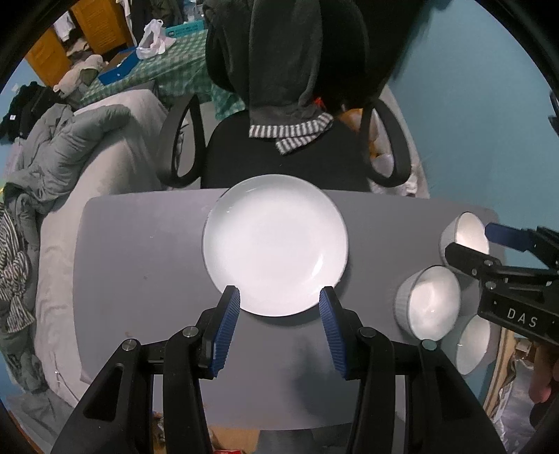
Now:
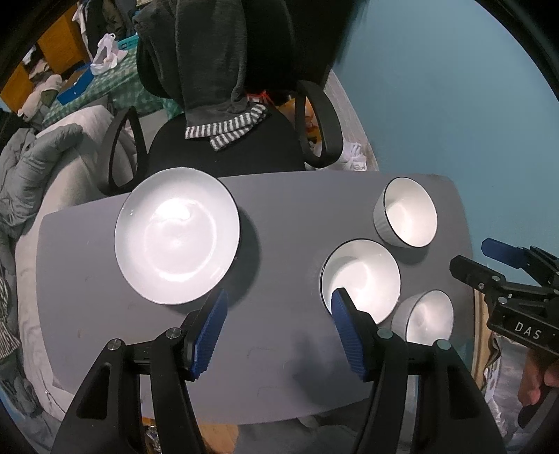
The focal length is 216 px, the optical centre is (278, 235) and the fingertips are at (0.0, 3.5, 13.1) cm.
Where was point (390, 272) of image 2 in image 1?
[452, 297]
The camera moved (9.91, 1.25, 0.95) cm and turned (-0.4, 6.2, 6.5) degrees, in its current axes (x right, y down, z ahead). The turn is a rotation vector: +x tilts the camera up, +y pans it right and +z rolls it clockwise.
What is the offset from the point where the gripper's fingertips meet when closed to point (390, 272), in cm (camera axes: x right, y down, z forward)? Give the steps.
Match in image 1: (452, 297)
Lens distortion: too large to triangulate
Depth ≈ 25.7 cm
Right of the camera ≈ 14.9 cm
Down from the camera ≈ 5.0 cm
Offset = (right, down, depth) - fingertips = (14.9, 5.0, 25.7) - (0.0, 3.5, 13.1) = (14.9, 1.5, 12.6) cm
Between the fingers? no
